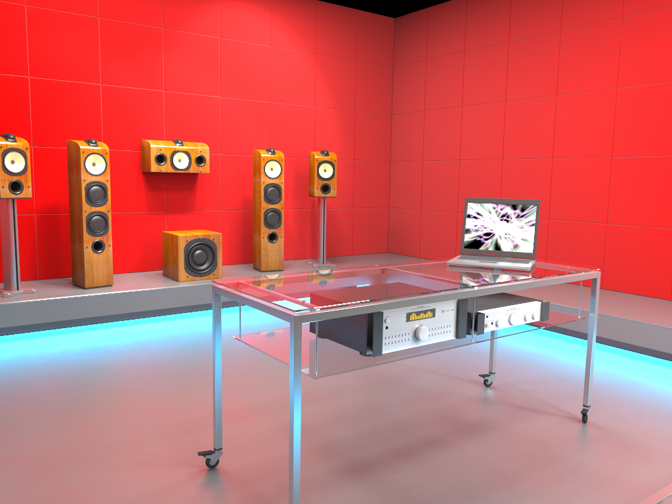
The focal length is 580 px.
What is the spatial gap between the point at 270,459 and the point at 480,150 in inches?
154

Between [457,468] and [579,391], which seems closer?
[457,468]

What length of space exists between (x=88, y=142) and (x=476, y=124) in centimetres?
331

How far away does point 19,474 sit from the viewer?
6.73 feet

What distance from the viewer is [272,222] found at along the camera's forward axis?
495 cm

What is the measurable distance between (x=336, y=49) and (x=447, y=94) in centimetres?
118

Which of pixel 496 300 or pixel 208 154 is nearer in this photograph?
pixel 496 300

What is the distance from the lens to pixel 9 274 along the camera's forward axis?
3.87 m

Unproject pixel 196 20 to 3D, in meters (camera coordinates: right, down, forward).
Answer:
(-1.18, -1.96, 4.91)

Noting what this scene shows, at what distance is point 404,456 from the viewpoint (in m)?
2.23

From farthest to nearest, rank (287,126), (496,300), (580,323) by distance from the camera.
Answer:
(287,126), (580,323), (496,300)

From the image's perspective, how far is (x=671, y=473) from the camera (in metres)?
2.14

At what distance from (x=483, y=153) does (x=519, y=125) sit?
1.44ft

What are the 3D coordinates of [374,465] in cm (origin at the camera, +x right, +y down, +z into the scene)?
(14, 79, 216)

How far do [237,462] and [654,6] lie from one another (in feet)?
13.2

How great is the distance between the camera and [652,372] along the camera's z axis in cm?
328

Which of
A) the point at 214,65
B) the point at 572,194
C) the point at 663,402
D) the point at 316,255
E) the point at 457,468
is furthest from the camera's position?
the point at 316,255

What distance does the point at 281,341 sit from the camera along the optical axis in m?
2.05

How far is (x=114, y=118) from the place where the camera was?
461 centimetres

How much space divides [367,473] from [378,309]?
0.70m

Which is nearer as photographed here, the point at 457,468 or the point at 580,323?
the point at 457,468

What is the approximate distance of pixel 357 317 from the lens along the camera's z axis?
1886mm

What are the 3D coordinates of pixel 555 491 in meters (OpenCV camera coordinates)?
(0.75, 0.82, 1.99)
